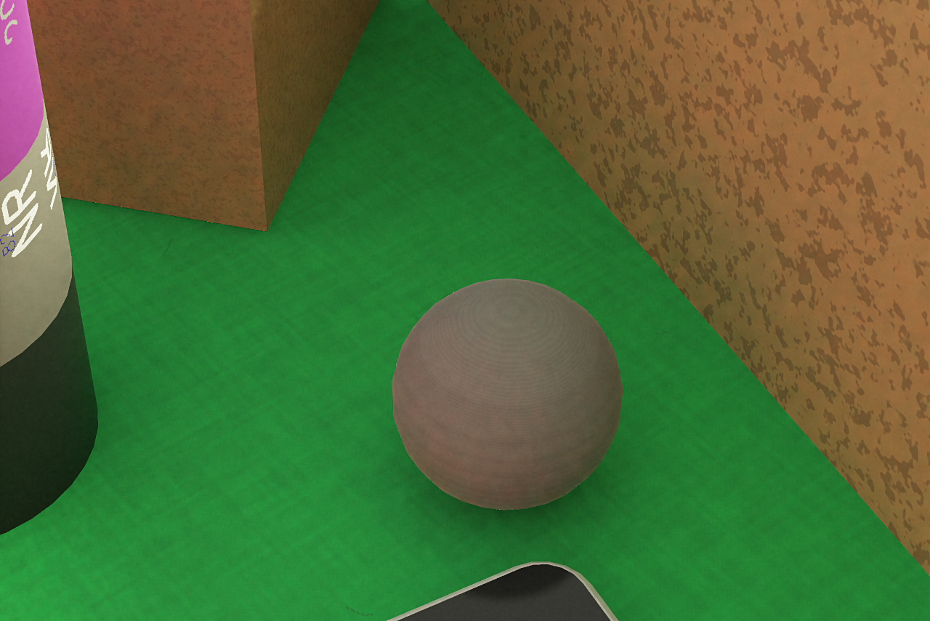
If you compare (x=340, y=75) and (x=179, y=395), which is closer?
(x=179, y=395)

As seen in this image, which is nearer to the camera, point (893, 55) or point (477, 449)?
point (893, 55)

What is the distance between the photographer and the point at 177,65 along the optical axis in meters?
0.37

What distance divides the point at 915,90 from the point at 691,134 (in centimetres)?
7.6

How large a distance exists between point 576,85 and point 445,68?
0.05 meters

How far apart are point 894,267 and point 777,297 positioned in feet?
0.14

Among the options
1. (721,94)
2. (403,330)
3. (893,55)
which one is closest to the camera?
(893,55)

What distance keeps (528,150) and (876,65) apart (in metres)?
0.14

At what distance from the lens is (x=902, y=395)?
0.32m

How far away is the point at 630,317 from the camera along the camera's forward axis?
38.3 cm

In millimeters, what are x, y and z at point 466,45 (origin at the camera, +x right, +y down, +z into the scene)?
(0, -67, 455)

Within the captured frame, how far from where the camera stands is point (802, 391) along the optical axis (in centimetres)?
35.5

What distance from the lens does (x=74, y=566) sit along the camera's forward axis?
33.2 cm

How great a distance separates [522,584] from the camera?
320 mm

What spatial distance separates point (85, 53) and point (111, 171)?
0.03 m

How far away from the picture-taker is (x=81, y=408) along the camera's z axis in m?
0.34

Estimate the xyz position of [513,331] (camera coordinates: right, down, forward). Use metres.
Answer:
(0.009, 0.004, 0.318)

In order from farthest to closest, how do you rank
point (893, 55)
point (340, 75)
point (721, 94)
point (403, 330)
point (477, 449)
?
point (340, 75) > point (403, 330) > point (721, 94) > point (477, 449) > point (893, 55)

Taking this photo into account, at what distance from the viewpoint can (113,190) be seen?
0.40 m

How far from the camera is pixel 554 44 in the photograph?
1.340ft

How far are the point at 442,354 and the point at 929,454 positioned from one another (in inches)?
3.48

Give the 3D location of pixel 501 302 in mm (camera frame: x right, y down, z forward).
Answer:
(7, -1, 323)

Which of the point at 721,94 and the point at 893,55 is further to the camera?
the point at 721,94
